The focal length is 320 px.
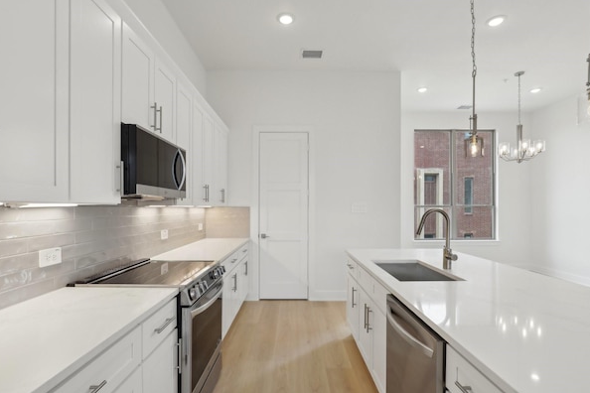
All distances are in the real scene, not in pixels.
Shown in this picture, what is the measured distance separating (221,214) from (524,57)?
14.1ft

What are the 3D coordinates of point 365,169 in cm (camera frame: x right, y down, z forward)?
(95, -37, 436)

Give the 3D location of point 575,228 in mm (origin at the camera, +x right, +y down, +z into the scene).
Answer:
(4672, 540, 5320)

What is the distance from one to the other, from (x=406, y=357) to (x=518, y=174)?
626 cm

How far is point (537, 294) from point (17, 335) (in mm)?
2187

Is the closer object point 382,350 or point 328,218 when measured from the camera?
point 382,350

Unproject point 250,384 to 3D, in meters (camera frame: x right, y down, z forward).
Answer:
(-0.33, 1.39, 2.33)

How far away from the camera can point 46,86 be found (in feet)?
3.80

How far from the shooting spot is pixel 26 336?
42.2 inches

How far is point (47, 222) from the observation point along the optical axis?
62.0 inches

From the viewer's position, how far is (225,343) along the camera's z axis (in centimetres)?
296

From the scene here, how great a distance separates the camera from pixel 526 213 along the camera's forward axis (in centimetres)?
621

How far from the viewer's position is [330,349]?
9.41 feet

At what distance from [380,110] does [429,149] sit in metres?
2.59

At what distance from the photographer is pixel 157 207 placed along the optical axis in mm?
2825

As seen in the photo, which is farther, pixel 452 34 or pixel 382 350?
pixel 452 34

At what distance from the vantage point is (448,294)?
5.15ft

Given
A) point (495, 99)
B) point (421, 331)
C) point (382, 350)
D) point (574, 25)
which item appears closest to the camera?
point (421, 331)

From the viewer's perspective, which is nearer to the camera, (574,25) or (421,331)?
(421,331)

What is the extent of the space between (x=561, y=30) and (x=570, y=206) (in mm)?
3395

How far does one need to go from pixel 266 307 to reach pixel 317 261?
0.89 meters

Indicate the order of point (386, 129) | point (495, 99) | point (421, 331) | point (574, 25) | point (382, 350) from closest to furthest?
1. point (421, 331)
2. point (382, 350)
3. point (574, 25)
4. point (386, 129)
5. point (495, 99)

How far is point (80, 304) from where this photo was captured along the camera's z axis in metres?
1.41
